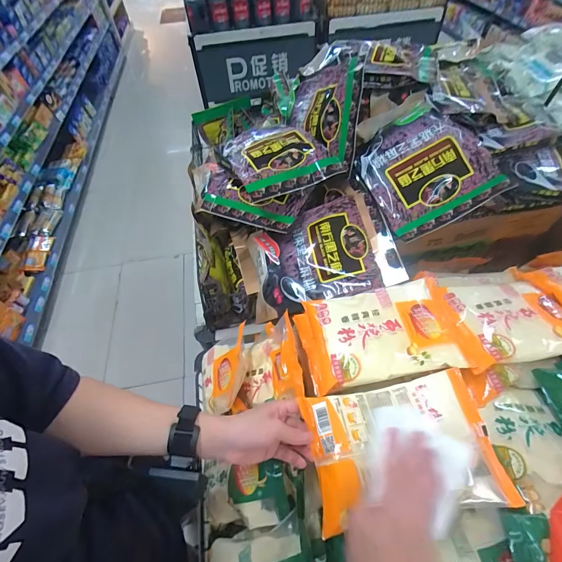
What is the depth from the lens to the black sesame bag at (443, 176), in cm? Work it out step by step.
Edge pixels: (378, 207), (483, 145)
Physical span parallel to the image plane: about 24.9 cm
Span in pixels = sqrt((483 - 378)^2 + (207 - 145)^2) = 122 px
Focal length: about 320 px
Distance = focal length * physical span / span in pixels = 320 * 24.9 / 122 = 65.3 cm
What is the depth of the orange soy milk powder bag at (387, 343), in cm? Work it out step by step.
Edge pixels: (309, 369), (471, 334)
Physical span parallel to the image plane: about 27.2 cm
Span in pixels = sqrt((471 - 309)^2 + (369 - 334)^2) = 166 px
Distance = focal length * physical span / span in pixels = 320 * 27.2 / 166 = 52.4 cm
